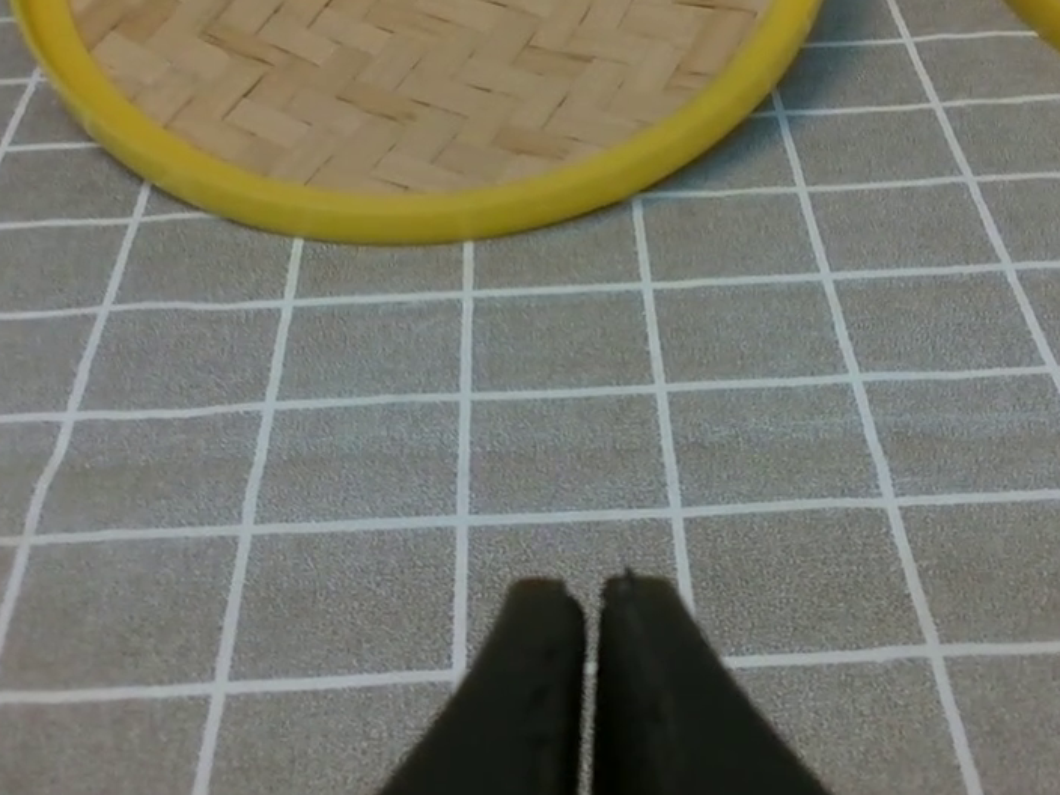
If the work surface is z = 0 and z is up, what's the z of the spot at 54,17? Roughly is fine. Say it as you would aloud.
thirty millimetres
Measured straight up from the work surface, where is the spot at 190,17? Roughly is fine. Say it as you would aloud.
twenty-three millimetres
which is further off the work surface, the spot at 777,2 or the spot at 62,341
the spot at 777,2
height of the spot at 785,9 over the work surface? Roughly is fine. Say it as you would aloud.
twenty-nine millimetres
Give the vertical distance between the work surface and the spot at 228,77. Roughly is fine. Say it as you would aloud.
fifteen millimetres
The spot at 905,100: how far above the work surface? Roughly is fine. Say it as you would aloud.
zero millimetres
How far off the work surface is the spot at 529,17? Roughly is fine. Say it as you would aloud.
fifteen millimetres
